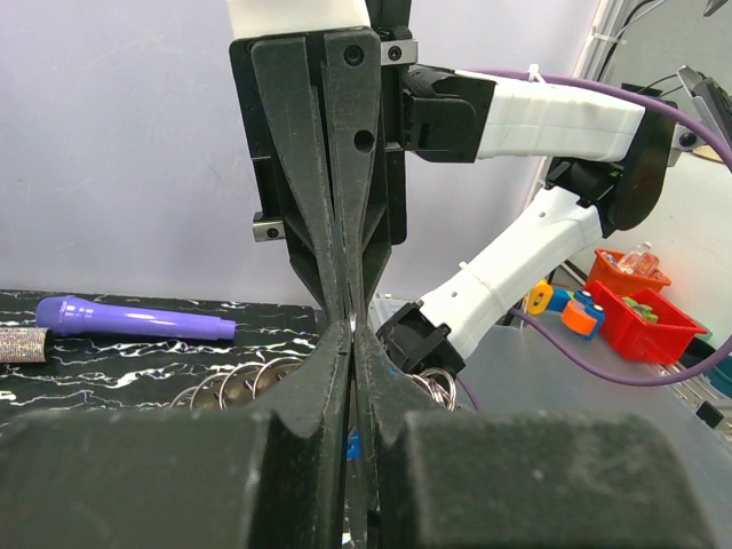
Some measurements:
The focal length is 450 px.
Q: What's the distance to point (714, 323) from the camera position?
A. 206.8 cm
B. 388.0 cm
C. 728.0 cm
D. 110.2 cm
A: A
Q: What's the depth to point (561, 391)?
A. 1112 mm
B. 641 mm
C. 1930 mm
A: B
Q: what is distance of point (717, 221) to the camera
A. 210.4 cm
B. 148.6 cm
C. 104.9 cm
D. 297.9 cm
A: A
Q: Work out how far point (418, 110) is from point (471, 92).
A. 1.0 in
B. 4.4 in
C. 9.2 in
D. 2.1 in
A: D
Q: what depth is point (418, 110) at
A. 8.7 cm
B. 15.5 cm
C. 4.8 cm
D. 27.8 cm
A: D
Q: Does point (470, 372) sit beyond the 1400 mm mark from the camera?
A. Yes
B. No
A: B
